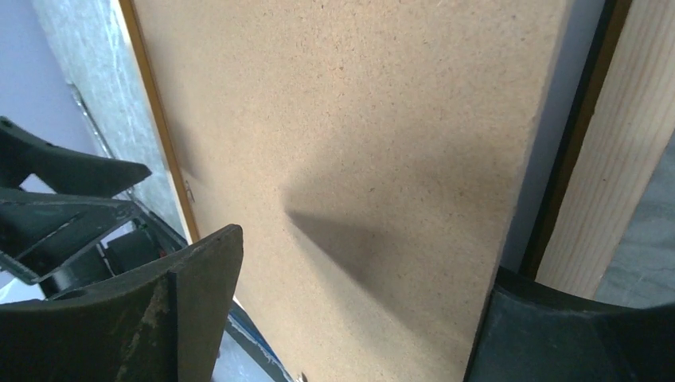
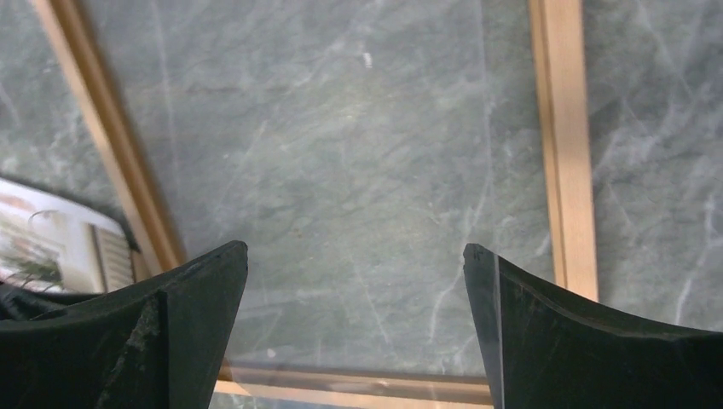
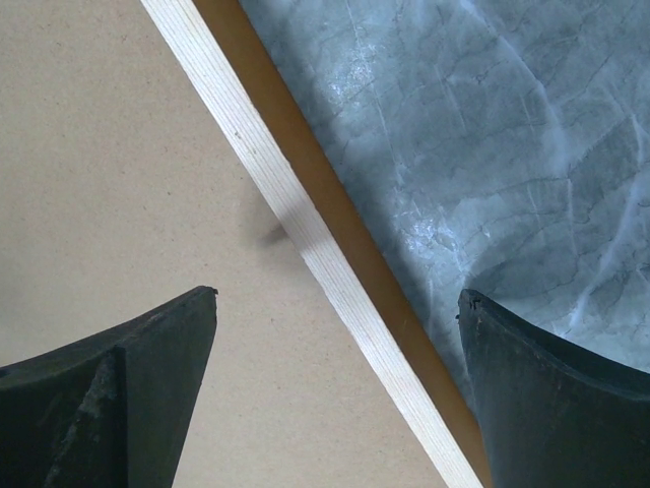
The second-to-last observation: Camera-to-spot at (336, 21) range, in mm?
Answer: About 216 millimeters.
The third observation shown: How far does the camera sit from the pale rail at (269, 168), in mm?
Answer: About 140 millimeters.
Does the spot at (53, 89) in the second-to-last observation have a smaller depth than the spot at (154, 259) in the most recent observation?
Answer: Nope.
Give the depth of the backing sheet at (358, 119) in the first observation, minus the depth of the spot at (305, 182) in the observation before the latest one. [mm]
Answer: -156 millimeters.
